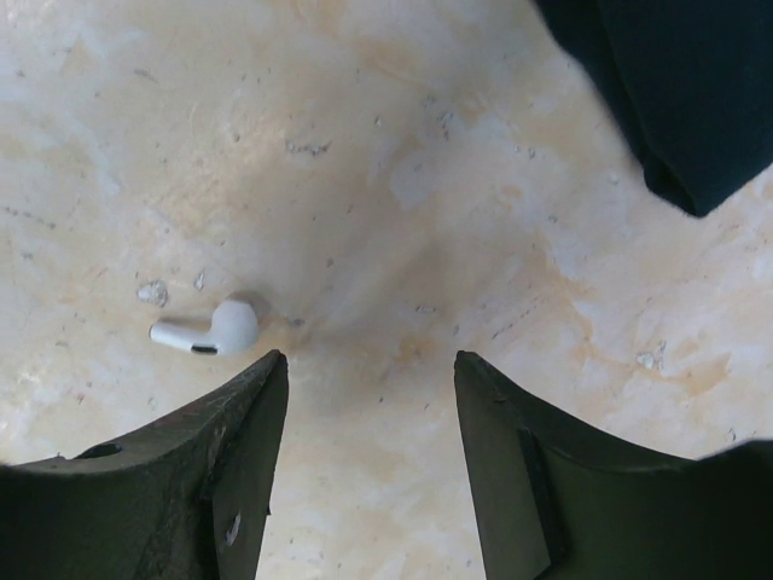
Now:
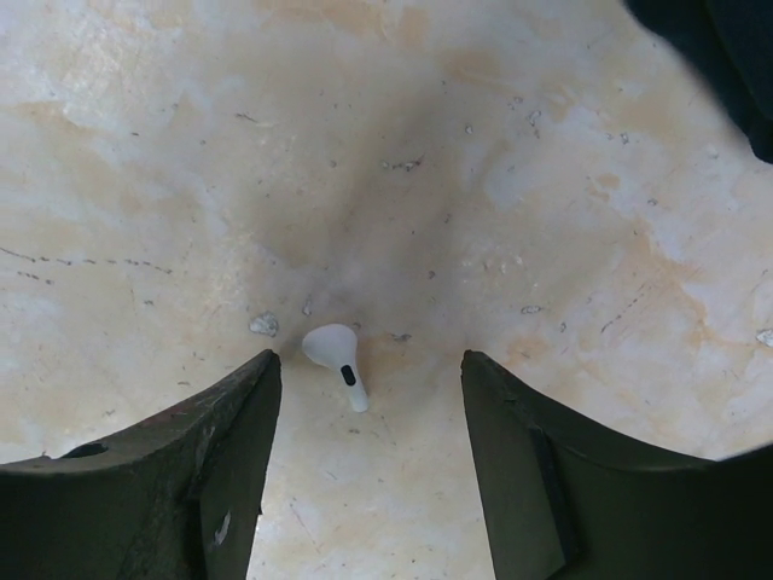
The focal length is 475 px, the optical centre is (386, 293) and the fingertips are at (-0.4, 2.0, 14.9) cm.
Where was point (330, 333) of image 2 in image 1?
[235, 310]
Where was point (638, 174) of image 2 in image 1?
[541, 190]
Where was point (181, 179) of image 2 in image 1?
[71, 130]
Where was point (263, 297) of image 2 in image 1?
[154, 265]
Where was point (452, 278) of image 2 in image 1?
[350, 269]
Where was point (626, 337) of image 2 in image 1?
[516, 346]
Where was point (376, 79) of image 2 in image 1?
[288, 56]
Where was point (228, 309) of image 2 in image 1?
[116, 273]
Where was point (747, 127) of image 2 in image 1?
[642, 159]
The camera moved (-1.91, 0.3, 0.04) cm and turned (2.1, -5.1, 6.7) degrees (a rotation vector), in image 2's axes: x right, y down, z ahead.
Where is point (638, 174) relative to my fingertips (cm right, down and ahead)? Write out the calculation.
In image 1: (541, 190)
Lens distortion: small
With the camera's turn undone = (541, 190) rotated by (-2.1, 5.1, -6.7) degrees = (575, 185)
Parallax in x = 575 − 638 = -63 px
Pixels from centre = 575 − 386 = 189 px
Depth = (focal length × move right − pixels from centre × move ahead) / parallax = (475 × (-1.91) − 189 × 0.04) / (-63) = (-907.25 − 7.56) / (-63) = -914.81 / (-63) = 14.5 cm
Right of the camera = (x − centre x) × depth / focal length = (638 − 386) × 14.5 / 475 = 7.7 cm
Down from the camera = (y − centre y) × depth / focal length = (174 − 293) × 14.5 / 475 = -3.6 cm
Offset = (right, down, depth) − fingertips = (7.7, -3.6, 14.5) − (-0.4, 2.0, 14.9) = (8.1, -5.6, -0.4) cm
Between the fingers? no
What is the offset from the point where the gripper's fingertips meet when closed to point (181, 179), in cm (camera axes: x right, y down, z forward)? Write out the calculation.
In image 1: (71, 130)
Lens distortion: small
With the camera's turn undone = (71, 130) rotated by (-2.1, 5.1, -6.7) degrees = (117, 190)
Parallax in x = 117 − 181 = -64 px
Pixels from centre = 117 − 386 = -269 px
Depth = (focal length × move right − pixels from centre × move ahead) / parallax = (475 × (-1.91) − (-269) × 0.04) / (-64) = (-907.25 − (-10.76)) / (-64) = -896.49 / (-64) = 14.0 cm
Right of the camera = (x − centre x) × depth / focal length = (181 − 386) × 14.0 / 475 = -6.0 cm
Down from the camera = (y − centre y) × depth / focal length = (179 − 293) × 14.0 / 475 = -3.4 cm
Offset = (right, down, depth) − fingertips = (-6.0, -3.4, 14.0) − (-0.4, 2.0, 14.9) = (-5.6, -5.4, -0.9) cm
Between the fingers? no
